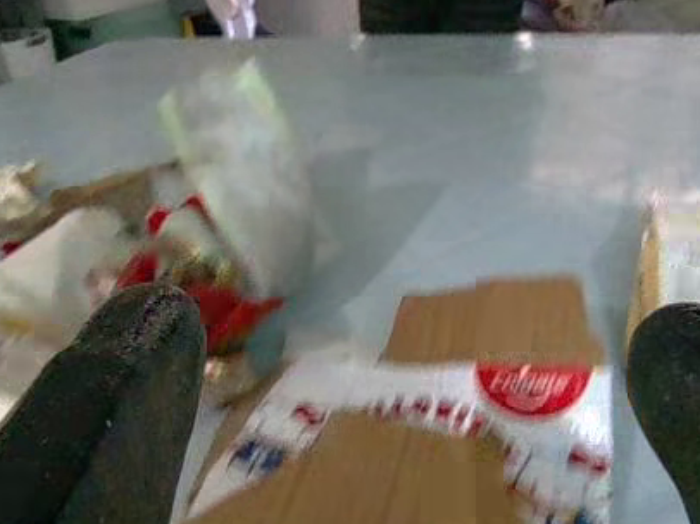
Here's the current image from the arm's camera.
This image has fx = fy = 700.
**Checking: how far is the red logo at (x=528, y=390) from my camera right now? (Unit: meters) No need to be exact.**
About 0.22 m.

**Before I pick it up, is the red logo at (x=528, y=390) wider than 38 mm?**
No.

